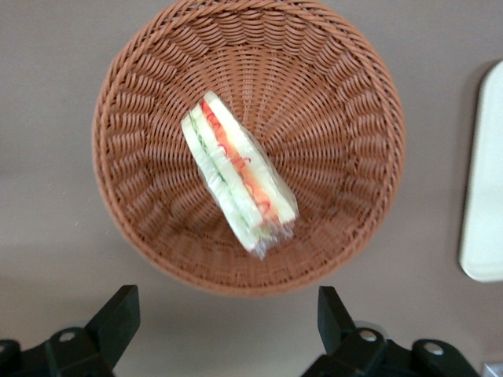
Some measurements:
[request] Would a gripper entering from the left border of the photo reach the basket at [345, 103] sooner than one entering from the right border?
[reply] No
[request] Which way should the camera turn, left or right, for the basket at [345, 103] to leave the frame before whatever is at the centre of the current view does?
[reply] Left
